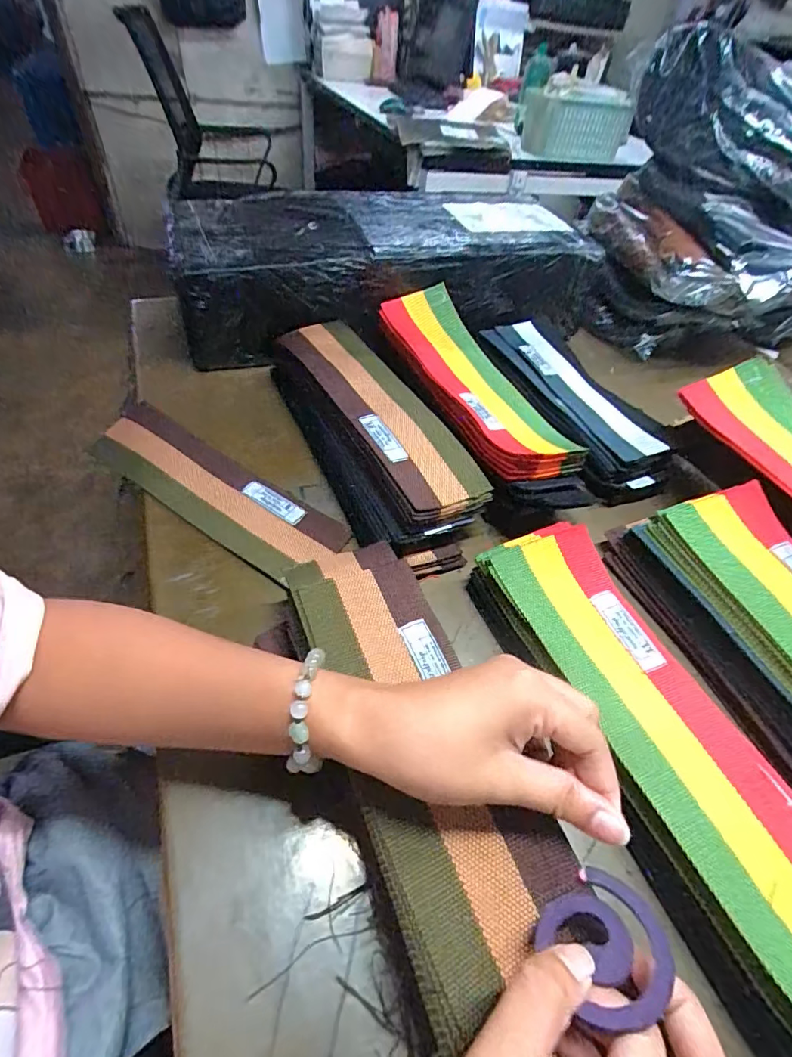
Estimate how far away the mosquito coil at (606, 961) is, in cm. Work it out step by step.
Opposite edges: (579, 873), (663, 1017)
True span ≈ 6.6 cm
Apparent span = √((663 - 579)² + (1017 - 873)²) = 167 px
Focal length ≈ 490 px
Distance from the camera = focal length × true span / apparent span = 490 × 6.6 / 167 = 19.4 cm
